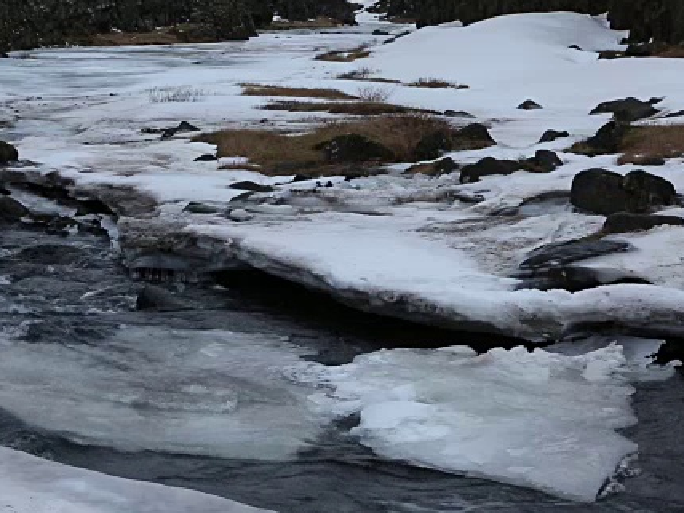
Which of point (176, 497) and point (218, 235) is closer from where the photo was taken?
point (176, 497)

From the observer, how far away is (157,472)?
22.7 feet

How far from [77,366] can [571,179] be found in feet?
26.9

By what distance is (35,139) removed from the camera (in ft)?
72.9

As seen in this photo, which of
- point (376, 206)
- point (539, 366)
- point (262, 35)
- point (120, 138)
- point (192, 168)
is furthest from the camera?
point (262, 35)

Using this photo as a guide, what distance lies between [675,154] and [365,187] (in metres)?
4.80

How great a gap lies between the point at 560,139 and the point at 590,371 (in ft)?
37.2

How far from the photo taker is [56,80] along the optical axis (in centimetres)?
3872

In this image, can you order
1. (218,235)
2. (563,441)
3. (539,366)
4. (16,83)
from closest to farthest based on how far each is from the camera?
(563,441) < (539,366) < (218,235) < (16,83)

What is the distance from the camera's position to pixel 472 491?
6.69 m

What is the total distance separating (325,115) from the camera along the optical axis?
967 inches

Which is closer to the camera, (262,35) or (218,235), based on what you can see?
(218,235)

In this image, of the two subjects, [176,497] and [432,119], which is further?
[432,119]

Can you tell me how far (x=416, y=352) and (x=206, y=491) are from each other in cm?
305

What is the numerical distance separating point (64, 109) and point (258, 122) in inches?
338

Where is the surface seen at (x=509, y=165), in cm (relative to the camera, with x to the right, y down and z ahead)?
(259, -142, 1591)

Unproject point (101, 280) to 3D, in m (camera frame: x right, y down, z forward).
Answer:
(-2.90, 0.29, 12.11)

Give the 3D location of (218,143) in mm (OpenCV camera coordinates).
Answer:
(-2477, -2270, 20167)

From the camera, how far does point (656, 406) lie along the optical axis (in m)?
8.06

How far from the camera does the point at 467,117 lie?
24.3 m

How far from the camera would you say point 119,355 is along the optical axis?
366 inches

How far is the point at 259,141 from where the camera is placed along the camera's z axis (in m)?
19.9

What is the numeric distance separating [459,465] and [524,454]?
49 centimetres
